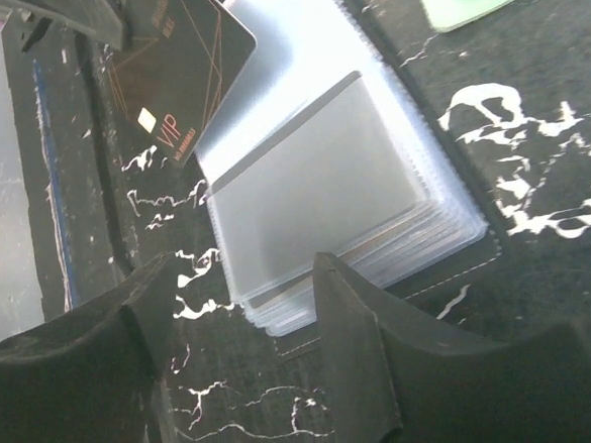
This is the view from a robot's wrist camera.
> How far must the end effector move forward until its tips are level with the thin black-grey credit card at (x=173, y=74), in cm?
7.5
> How far to the left or right of where the gripper is pointing is the thin black-grey credit card at (x=173, y=74), in cm? Count right as positive.
-2.9
